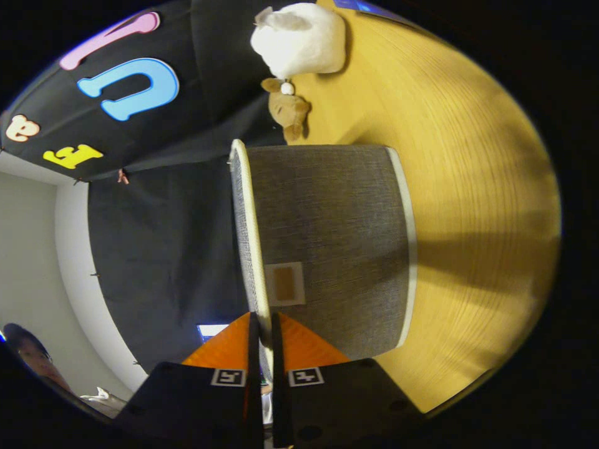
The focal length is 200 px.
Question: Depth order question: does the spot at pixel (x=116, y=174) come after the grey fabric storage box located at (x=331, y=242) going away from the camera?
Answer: yep

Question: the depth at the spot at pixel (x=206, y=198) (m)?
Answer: Depth: 1.06 meters.

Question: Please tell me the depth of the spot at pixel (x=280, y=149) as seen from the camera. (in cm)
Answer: About 16 centimeters.

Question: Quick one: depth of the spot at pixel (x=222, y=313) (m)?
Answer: The camera is 1.04 meters from the spot at pixel (x=222, y=313).

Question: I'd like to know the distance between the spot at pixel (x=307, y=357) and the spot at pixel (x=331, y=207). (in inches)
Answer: They're about 5 inches apart.

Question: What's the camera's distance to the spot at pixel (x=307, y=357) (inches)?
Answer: Maybe 3 inches.

